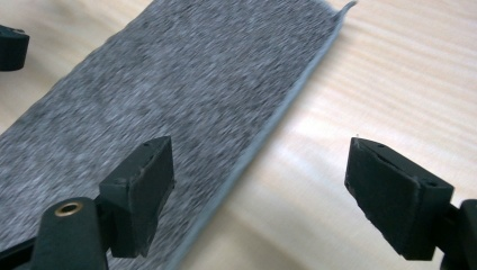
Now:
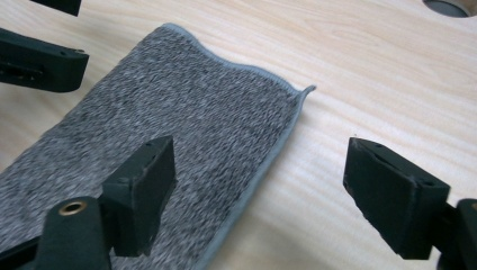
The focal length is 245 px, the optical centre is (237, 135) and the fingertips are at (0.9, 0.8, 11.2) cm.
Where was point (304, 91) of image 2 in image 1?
[345, 6]
